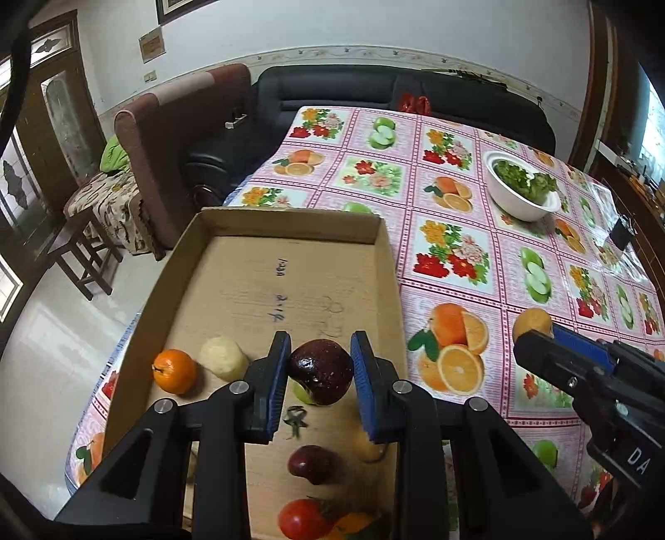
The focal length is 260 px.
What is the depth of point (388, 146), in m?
0.396
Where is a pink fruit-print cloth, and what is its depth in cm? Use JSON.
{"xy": [457, 216], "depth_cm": 30.1}
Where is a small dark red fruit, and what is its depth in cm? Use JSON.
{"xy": [313, 464], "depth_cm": 12.3}
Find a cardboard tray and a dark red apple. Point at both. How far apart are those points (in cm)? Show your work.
Cardboard tray: at (291, 224), depth ≈ 26.7 cm
Dark red apple: at (321, 370), depth ≈ 10.0 cm
Difference across the image ≈ 9.6 cm
Depth difference = 26.7 − 10.0 = 16.7 cm
Distance = √(difference across the image² + depth difference²) = √(9.6² + 16.7²) = 19.3 cm
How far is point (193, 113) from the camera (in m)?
1.024
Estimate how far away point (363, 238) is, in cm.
26.9
